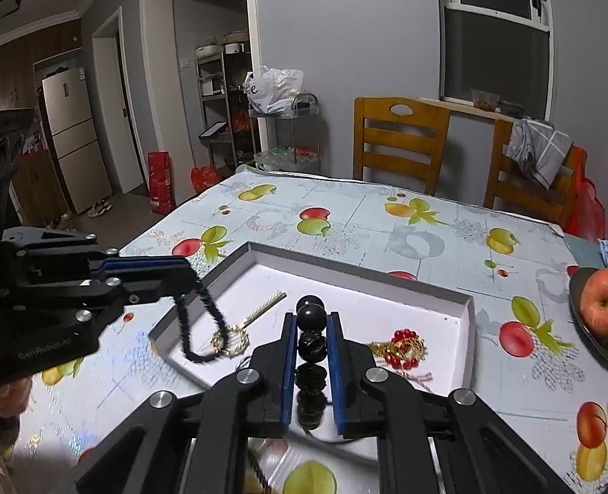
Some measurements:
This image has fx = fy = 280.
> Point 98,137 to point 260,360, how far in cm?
~377.2 centimetres
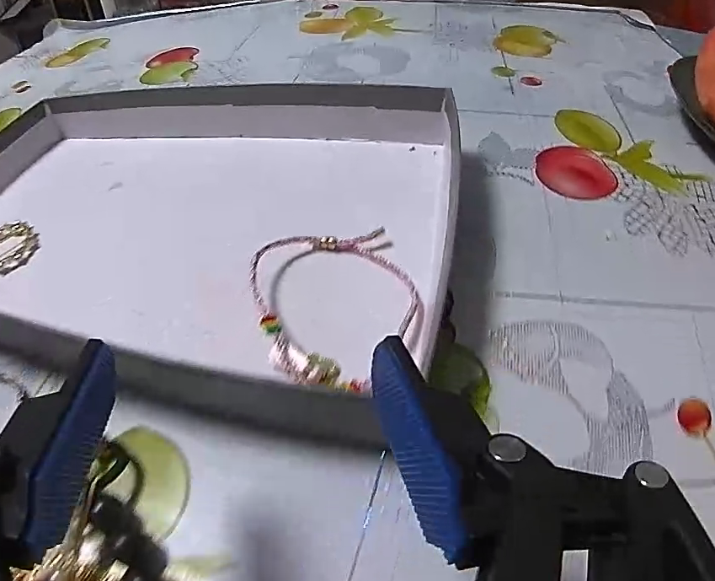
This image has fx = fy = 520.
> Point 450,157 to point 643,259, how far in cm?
~11.1 centimetres
